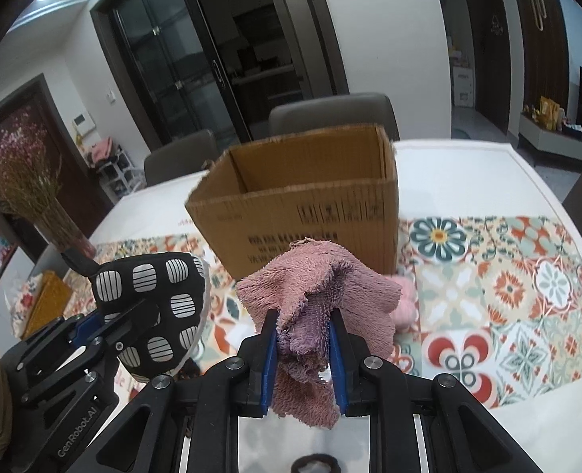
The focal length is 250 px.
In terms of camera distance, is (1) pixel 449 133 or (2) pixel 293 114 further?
(1) pixel 449 133

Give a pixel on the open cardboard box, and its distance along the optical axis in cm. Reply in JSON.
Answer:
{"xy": [299, 199], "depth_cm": 22.4}

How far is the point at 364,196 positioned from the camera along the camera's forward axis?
0.677 feet

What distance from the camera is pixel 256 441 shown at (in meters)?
0.20

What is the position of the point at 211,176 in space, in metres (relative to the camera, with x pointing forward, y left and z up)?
(0.320, 0.109, 0.082)

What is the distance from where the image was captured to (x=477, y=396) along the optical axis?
156 millimetres

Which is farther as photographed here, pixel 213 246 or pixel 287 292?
pixel 213 246

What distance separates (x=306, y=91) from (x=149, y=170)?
1.15m

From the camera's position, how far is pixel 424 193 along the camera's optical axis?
0.39 meters

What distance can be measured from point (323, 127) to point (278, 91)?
2.87 meters

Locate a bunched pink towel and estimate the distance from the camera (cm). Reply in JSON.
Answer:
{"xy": [318, 296], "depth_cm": 10.5}

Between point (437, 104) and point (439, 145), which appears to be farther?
point (437, 104)

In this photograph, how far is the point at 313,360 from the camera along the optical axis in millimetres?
98

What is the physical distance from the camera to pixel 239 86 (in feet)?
9.77

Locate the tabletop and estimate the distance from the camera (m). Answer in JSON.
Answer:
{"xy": [479, 168], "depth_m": 0.399}

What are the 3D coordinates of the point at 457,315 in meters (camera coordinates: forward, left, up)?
(0.229, -0.193, -0.090)

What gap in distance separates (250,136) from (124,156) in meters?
1.17

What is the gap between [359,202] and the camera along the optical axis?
0.21 metres

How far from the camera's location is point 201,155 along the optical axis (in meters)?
0.77

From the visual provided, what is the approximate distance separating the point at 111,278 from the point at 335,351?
12.3 centimetres
